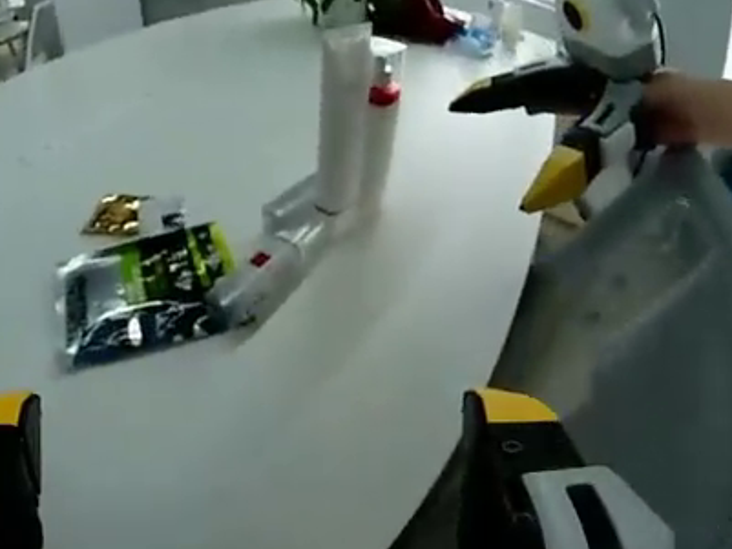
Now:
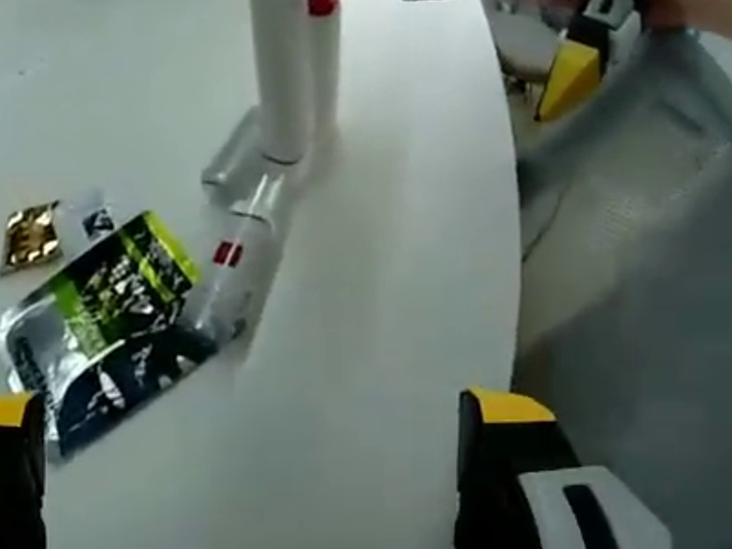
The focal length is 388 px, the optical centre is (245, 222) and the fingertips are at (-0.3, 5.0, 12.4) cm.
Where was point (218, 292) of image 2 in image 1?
[244, 282]
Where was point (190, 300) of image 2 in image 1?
[220, 284]
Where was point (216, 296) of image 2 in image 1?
[241, 284]
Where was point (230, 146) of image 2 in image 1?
[292, 193]
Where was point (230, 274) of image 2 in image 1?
[258, 273]
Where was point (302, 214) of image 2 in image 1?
[332, 256]
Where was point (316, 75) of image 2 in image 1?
[367, 153]
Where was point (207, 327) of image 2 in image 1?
[226, 307]
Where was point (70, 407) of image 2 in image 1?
[96, 334]
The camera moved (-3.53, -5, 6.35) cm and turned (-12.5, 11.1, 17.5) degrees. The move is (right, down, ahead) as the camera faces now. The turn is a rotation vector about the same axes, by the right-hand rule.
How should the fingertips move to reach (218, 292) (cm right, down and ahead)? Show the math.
Same point in image 1: (244, 282)
Lens distortion: small
With the camera's turn undone = (244, 282) rotated by (12.5, -11.1, -17.5) degrees = (175, 207)
Shift in y = 207 - 292 = -85 px
Pixels from centre = 207 - 222 = -15 px
Depth = (focal length · move down - pixels from centre · move ahead) / shift = (388 · (-5) - (-15) · 6.35) / (-85) = (-1940 - (-95.25)) / (-85) = -1844.75 / (-85) = 21.7 cm
Right of the camera = (x - centre x) · depth / focal length = (218 - 245) · 21.7 / 388 = -1.5 cm
Down from the camera = (y - centre y) · depth / focal length = (292 - 222) · 21.7 / 388 = 3.9 cm
From the fingertips = (right, down, depth) - fingertips = (-1.5, 3.9, 21.7) - (-0.3, 5.0, 12.4) = (-1.2, -1.1, 9.3) cm
Would the fingertips close on that exact spot? no
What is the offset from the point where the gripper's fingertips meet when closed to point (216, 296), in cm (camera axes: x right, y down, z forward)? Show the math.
Same point in image 1: (241, 284)
Lens distortion: small
With the camera's turn undone = (241, 284) rotated by (12.5, -11.1, -17.5) degrees = (172, 210)
Shift in y = 210 - 296 = -86 px
Pixels from centre = 210 - 222 = -12 px
Depth = (focal length · move down - pixels from centre · move ahead) / shift = (388 · (-5) - (-12) · 6.35) / (-86) = (-1940 - (-76.2)) / (-86) = -1863.8 / (-86) = 21.7 cm
Right of the camera = (x - centre x) · depth / focal length = (216 - 245) · 21.7 / 388 = -1.6 cm
Down from the camera = (y - centre y) · depth / focal length = (296 - 222) · 21.7 / 388 = 4.1 cm
From the fingertips = (right, down, depth) - fingertips = (-1.6, 4.1, 21.7) - (-0.3, 5.0, 12.4) = (-1.3, -0.9, 9.3) cm
Would the fingertips close on that exact spot? no
